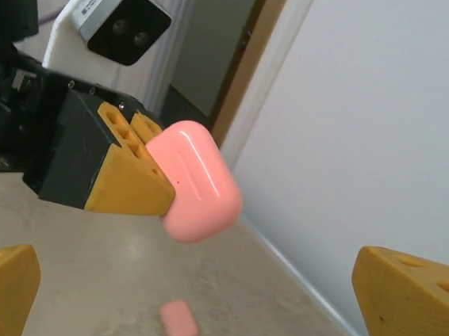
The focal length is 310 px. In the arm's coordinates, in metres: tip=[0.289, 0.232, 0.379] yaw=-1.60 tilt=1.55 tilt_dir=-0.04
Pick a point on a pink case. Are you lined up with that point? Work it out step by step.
Pink case: at (206, 205)
Going straight down, the gripper lands: below the image
Error right in the image ≈ 0.009 m
Error up in the image ≈ 0.053 m
Image right, in the arm's axes = (cos(yaw), sin(yaw)) = (cos(-1.60), sin(-1.60)) = (-0.029, -1.000)
Image up, in the arm's axes = (-sin(yaw), cos(yaw)) = (1.000, -0.029)
Move = error right · image right + error up · image up = 0.009 · (-0.029, -1.000) + 0.053 · (1.000, -0.029) = (0.053, -0.011) m
New position = tip + move = (0.289, 0.232) + (0.053, -0.011) = (0.342, 0.221) m
Distance to move = √(0.053² + (-0.011)²) = 0.054 m
Lined up (within 0.02 m)? 0.054 ≥ 0.02, so no
